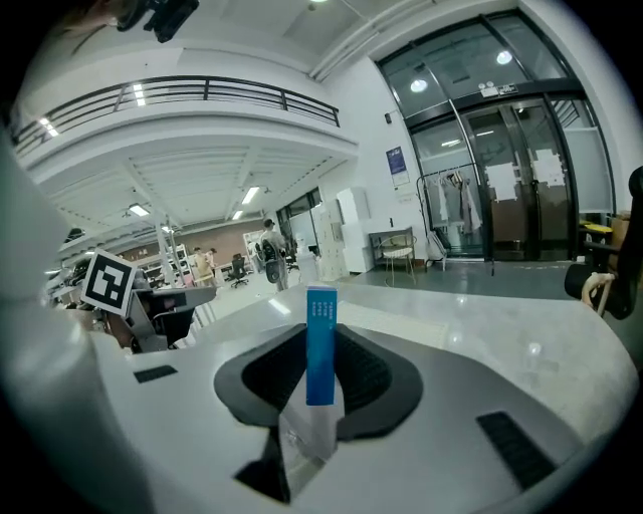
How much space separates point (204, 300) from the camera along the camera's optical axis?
214 millimetres

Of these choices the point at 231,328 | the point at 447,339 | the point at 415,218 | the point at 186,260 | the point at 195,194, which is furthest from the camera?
the point at 186,260

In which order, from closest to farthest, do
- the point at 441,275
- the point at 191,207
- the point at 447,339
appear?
1. the point at 447,339
2. the point at 441,275
3. the point at 191,207

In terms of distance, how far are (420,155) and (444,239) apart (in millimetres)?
1534

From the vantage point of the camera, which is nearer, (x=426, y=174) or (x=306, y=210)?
(x=426, y=174)

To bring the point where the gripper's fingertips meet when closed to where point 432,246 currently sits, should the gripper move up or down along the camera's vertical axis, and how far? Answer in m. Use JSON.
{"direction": "up", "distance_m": 0.157}

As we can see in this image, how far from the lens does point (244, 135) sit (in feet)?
4.534

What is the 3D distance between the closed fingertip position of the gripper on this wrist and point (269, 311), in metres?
0.555

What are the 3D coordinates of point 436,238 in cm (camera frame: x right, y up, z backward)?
(180.5, 23.2, -205.6)

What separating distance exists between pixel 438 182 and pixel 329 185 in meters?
2.393

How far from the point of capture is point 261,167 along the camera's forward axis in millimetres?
2768

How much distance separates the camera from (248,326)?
0.488m

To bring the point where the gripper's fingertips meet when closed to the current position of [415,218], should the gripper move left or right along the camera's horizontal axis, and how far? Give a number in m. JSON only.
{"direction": "right", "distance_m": 1.571}

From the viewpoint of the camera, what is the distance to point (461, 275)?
1.684 metres

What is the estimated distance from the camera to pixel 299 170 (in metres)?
3.438

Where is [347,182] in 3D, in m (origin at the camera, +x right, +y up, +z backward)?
(0.545, 1.530, -3.074)

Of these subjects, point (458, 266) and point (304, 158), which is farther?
point (304, 158)

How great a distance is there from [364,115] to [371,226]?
219.2 cm

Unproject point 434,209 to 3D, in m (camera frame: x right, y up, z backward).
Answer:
(1.934, 0.753, -2.206)

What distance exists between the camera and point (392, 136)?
6.822 feet

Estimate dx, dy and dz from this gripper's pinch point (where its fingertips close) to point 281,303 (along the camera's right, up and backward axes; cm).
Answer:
(-17.0, -17.2, -53.7)

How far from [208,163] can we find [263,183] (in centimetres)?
174.9

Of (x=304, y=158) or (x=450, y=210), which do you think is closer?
(x=450, y=210)

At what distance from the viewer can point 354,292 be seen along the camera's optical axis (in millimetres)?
604

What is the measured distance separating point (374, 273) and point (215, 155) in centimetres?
334.2

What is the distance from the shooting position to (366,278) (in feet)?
8.431

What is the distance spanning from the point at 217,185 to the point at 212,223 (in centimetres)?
264.5
